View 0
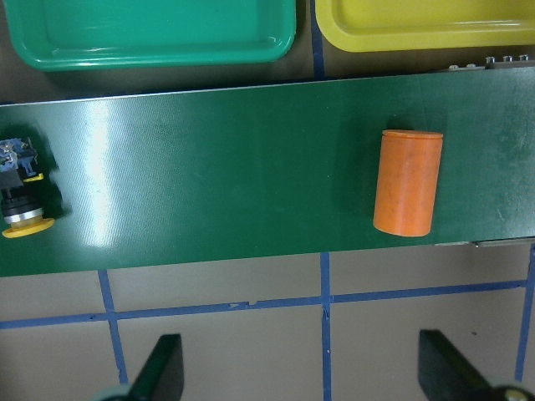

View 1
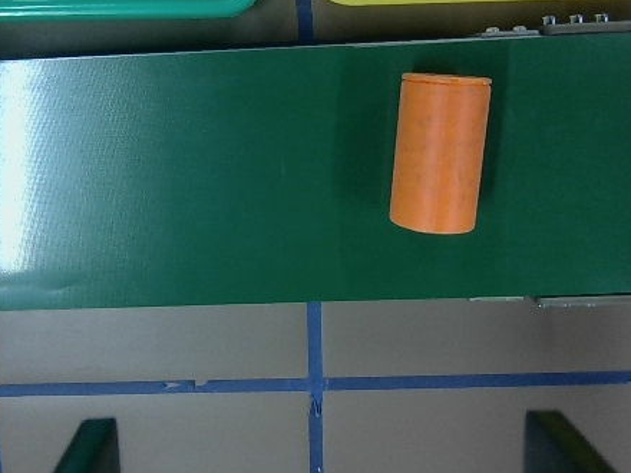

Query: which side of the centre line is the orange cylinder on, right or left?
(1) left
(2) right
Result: 2
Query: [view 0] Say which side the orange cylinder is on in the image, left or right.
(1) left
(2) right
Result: 2
